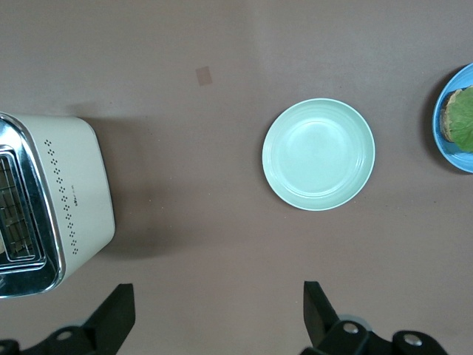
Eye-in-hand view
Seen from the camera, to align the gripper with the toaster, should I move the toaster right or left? right
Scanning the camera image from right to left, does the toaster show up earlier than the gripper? no
